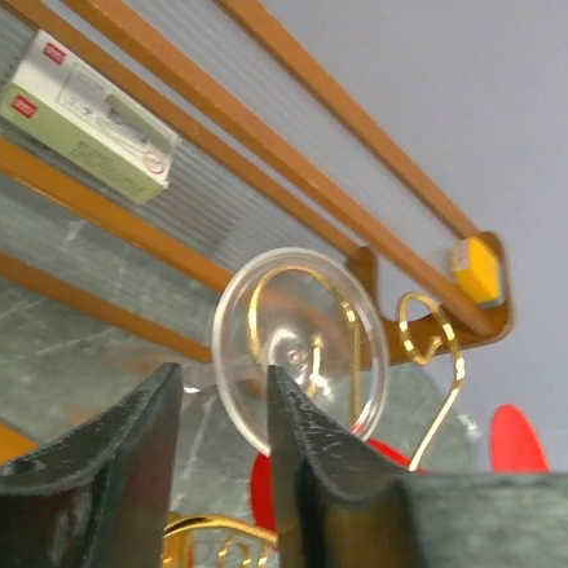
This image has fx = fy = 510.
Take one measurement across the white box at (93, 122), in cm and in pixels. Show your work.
Physical size ≈ 6.1 cm
Edges: (69, 159), (117, 87)
Apparent size = √((117 − 69)² + (159 − 87)²) = 87 px
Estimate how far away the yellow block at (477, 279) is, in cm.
41.7
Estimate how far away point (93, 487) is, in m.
0.067
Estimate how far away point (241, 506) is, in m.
0.562
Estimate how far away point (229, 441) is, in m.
0.577
